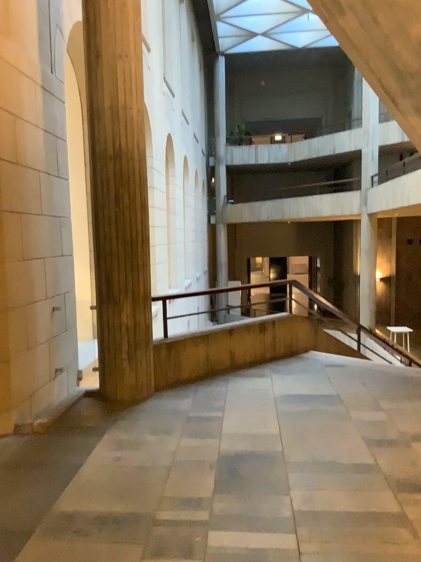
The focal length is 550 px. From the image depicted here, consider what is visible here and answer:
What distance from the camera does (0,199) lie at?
4.20 m

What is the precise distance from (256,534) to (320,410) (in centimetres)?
201

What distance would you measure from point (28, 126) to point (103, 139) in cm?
69

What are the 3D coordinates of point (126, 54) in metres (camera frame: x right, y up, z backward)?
(-0.74, 2.01, -4.90)

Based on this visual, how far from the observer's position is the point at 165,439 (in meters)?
4.09

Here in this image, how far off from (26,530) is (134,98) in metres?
3.58

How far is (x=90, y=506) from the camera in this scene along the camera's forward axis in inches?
122

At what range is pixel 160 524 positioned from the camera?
290 cm

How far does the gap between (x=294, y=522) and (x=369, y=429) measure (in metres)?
1.54

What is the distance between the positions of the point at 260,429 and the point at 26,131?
305 cm

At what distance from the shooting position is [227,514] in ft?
9.85

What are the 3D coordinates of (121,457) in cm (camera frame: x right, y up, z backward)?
(-61, -122, -376)

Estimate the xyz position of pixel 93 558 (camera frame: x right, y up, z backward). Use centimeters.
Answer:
(-56, -133, -259)

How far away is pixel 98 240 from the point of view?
4.96 m

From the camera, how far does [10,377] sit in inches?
168

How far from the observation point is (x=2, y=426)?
13.9 ft

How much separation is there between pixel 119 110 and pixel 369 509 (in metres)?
3.77

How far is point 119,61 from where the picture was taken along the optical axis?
16.1 feet
